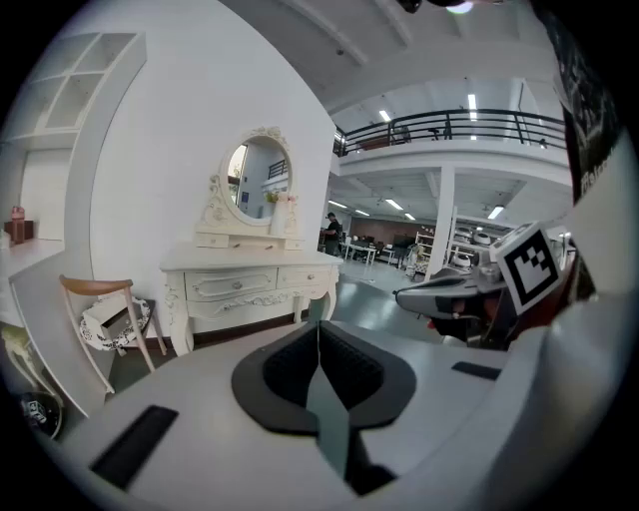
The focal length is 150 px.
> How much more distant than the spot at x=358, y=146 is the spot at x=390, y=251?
Roughly 2.286 metres.
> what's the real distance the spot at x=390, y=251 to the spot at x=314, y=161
Roughly 5.033 metres.
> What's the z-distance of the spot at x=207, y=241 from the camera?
Roughly 0.671 metres.
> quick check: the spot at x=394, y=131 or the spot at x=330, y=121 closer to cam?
The spot at x=330, y=121.
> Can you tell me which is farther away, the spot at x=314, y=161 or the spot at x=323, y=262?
The spot at x=314, y=161.
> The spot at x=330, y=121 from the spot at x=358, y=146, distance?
Roughly 2.357 metres.
